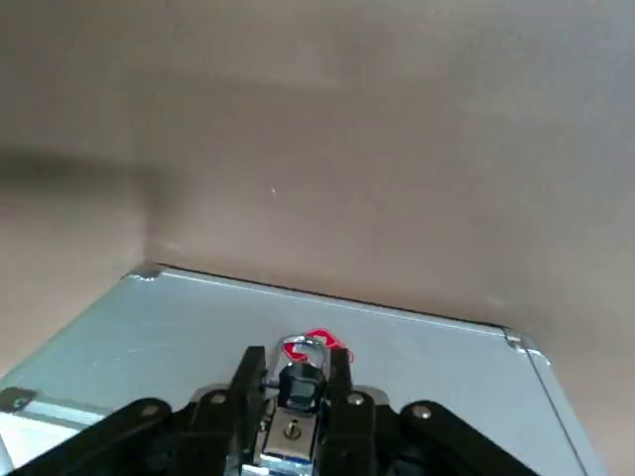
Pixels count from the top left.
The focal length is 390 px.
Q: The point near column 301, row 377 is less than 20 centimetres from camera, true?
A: Yes.
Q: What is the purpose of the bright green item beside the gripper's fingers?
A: The item is red, not green.
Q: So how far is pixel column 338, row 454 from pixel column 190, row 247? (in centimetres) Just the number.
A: 19.1
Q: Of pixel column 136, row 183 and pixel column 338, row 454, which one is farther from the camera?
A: pixel column 136, row 183
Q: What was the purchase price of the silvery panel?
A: The photograph cannot show its price.
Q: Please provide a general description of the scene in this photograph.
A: A black gripper reaches in from the bottom edge over a pale, silvery panel with metal fittings at its corners. Shiny metal hardware and a small red item are visible near the gripper's fingers. Plain brownish surfaces fill the background.
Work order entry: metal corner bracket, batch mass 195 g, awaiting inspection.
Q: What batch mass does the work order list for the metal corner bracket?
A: The work order lists a batch mass of 195 g.
